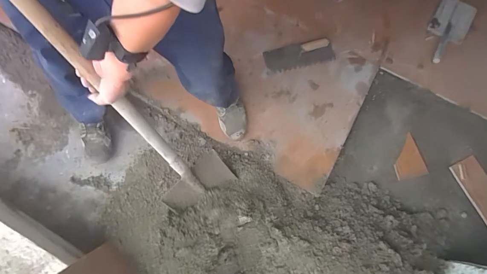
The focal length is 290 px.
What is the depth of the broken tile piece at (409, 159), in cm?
114.3
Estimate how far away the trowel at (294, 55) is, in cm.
116.2
